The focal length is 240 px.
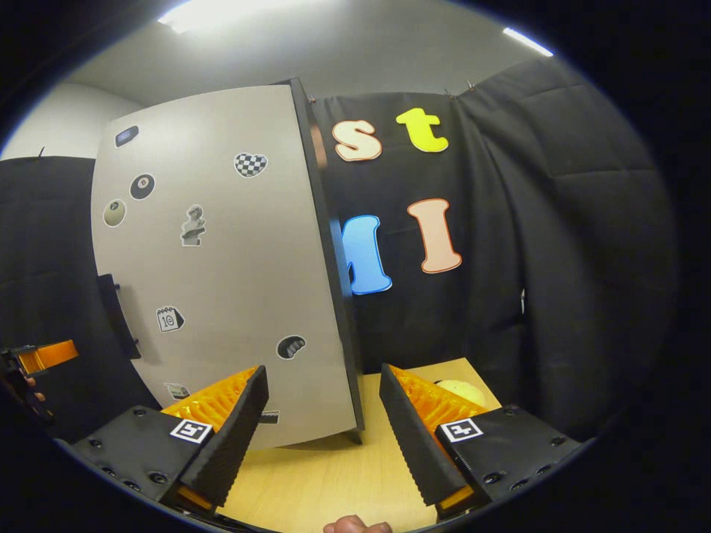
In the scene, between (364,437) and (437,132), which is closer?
(364,437)

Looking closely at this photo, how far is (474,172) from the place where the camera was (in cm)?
28.1

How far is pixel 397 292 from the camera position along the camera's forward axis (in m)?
0.297

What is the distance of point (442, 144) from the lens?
287 mm

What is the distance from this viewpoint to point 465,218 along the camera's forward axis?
29.0cm

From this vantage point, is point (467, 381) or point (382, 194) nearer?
point (467, 381)

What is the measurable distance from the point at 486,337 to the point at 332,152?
35.6cm

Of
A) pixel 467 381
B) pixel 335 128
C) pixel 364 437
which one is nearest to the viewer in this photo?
pixel 364 437

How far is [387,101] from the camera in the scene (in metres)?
0.285

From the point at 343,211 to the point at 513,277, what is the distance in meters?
0.241

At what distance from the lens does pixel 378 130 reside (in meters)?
0.287

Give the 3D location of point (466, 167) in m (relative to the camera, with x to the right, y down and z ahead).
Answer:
(0.162, -0.157, 0.285)

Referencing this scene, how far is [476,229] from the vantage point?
0.938 feet

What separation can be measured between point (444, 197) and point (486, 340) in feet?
0.759

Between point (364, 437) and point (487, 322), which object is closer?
point (364, 437)

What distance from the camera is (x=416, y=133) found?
288 millimetres

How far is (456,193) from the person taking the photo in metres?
0.289

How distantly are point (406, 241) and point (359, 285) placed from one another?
3.39 inches

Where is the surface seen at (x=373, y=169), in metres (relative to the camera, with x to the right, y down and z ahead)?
(0.027, -0.145, 0.288)

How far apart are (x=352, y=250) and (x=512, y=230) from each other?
0.697ft

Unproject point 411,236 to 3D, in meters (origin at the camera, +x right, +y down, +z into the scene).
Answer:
(0.072, -0.043, 0.294)

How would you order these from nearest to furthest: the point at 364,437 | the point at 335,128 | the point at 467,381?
the point at 364,437
the point at 467,381
the point at 335,128

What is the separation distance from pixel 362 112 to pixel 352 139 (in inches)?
2.51
